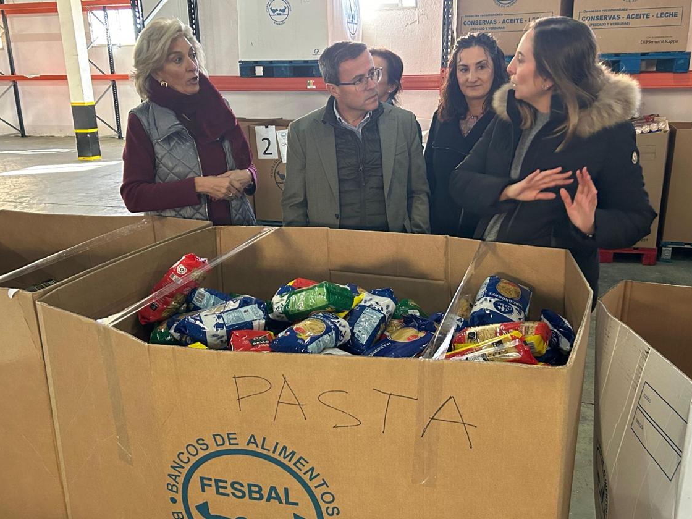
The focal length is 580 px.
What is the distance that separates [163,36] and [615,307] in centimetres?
166

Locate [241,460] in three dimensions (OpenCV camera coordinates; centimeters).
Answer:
(-16, 31, 91)

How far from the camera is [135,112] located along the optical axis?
1.95m

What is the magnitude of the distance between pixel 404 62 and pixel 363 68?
168 inches

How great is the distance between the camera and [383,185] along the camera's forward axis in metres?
2.04

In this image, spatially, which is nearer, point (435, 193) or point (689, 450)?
point (689, 450)

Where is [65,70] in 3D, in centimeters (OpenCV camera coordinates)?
(-611, -412, 1271)

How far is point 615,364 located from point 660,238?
12.1 feet

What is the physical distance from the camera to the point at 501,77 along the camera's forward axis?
2.36 meters

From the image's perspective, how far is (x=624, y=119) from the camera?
5.23 ft

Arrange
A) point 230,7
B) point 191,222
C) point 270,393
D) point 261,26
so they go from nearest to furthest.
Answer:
1. point 270,393
2. point 191,222
3. point 261,26
4. point 230,7

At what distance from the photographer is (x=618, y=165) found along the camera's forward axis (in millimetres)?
1575

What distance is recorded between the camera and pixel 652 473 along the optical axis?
79 cm

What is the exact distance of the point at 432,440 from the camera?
820 mm

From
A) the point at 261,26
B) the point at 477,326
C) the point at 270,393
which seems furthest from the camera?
the point at 261,26

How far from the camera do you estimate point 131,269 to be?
1285 millimetres

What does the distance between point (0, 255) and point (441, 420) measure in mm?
1555

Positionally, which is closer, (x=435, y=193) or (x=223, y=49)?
(x=435, y=193)

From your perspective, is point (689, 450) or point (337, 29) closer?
point (689, 450)

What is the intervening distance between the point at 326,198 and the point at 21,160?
30.2ft

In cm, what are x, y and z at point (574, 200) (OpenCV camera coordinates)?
(59, -15, 150)

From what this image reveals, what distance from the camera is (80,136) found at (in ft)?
30.3

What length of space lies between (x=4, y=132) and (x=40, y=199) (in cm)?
819
